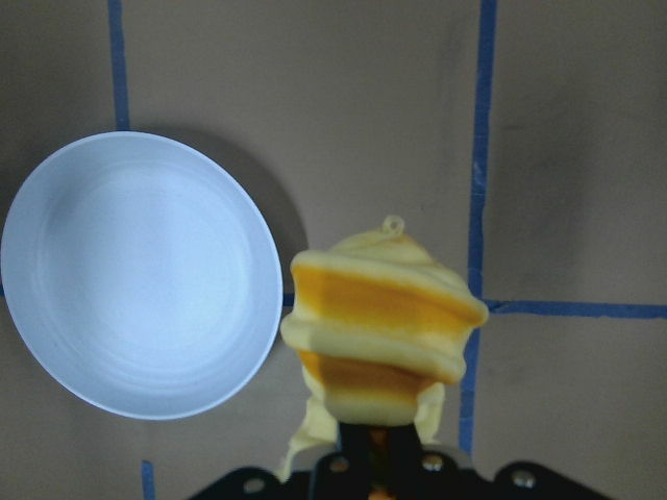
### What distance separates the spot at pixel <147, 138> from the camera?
roughly 31.0 cm

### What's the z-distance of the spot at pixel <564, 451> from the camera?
roughly 35.1 cm

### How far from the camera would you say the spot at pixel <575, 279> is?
roughly 32.7 cm

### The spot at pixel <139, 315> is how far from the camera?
roughly 36.2 cm

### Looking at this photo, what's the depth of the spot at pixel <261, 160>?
roughly 33.3 cm

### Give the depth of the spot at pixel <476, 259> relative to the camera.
roughly 33.1 cm

